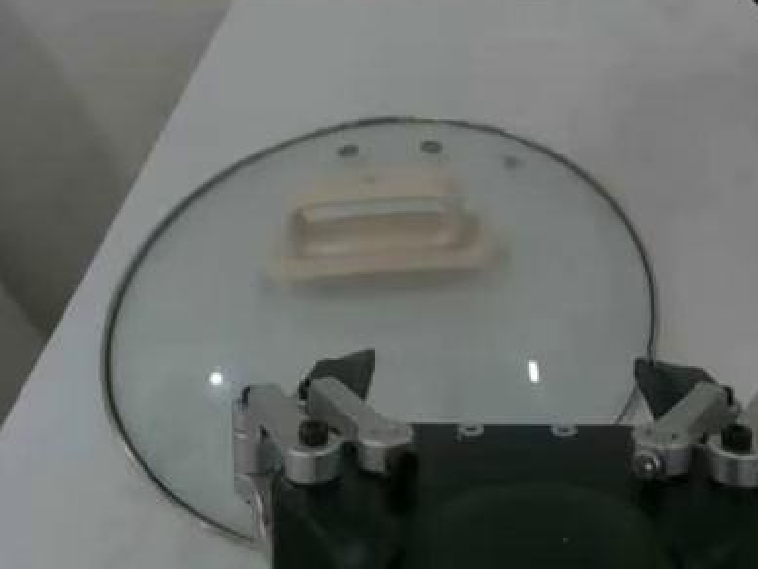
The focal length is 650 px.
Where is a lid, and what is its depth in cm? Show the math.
Position in the image: (415, 239)
Opposite edges: (106, 391), (629, 224)
Apparent size = sqrt((629 - 106)^2 + (391 - 224)^2) = 549 px
Real size ≈ 28.3 cm
Depth = focal length * real size / apparent size = 650 * 28.3 / 549 = 33.5 cm
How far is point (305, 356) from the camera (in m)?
0.311
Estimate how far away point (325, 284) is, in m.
0.341
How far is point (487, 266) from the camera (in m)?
0.348
